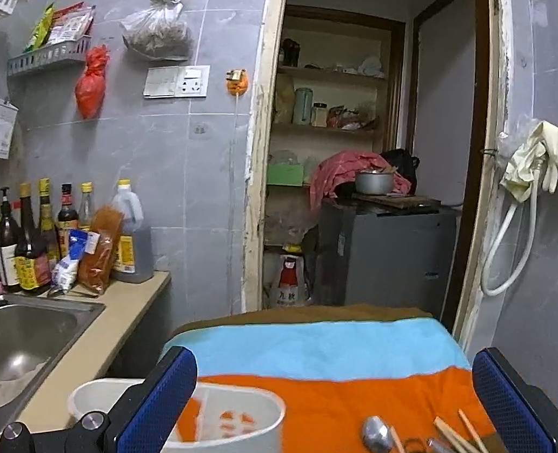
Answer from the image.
> Find any holder. Give the pixel, then the depth in centimeters.
(227, 452), 21 centimetres
> Need the closer of the point at (211, 345) and the point at (55, 276) to the camera.
point at (211, 345)
